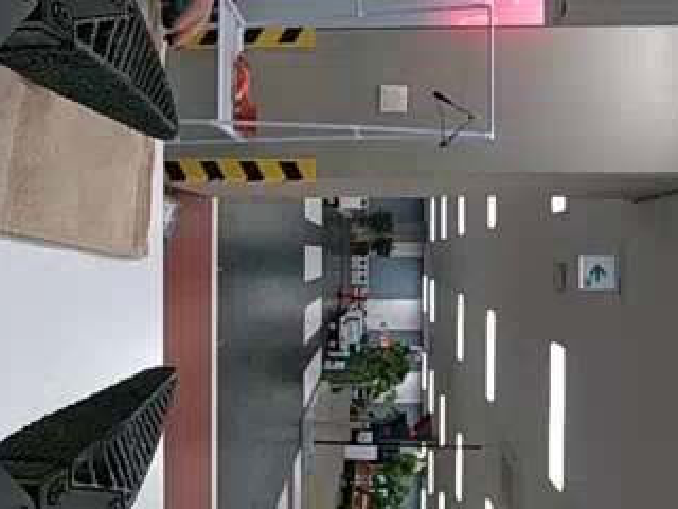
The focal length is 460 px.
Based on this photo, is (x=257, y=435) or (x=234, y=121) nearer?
(x=234, y=121)

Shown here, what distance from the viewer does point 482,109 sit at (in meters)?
2.058

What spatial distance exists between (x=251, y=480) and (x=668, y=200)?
12.568 feet

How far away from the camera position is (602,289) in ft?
9.477

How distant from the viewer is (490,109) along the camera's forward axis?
2048mm

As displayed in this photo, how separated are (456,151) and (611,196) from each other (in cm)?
117.5

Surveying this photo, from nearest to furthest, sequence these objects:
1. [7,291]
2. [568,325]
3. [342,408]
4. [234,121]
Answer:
[7,291] < [234,121] < [568,325] < [342,408]

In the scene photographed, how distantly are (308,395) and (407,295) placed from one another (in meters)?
4.283

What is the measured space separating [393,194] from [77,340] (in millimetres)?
2338

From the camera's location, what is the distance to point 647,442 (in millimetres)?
2619

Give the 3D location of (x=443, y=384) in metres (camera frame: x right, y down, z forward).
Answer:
(2.230, 2.765, 9.645)

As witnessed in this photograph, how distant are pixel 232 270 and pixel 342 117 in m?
1.797

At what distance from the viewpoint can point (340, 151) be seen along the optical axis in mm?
2119

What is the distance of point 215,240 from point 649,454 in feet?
9.847

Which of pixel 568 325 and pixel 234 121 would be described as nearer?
pixel 234 121

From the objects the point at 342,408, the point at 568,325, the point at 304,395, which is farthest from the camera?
the point at 342,408

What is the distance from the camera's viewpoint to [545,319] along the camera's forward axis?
14.041 ft

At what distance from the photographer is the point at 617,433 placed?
9.711 ft

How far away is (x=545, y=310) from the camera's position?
4280mm

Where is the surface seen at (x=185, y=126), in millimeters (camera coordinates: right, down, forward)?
(-708, -594, 2147)

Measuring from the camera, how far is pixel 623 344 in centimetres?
288.5

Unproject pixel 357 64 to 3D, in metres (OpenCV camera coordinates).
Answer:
(0.086, -0.884, 2.129)

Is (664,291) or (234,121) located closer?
(234,121)
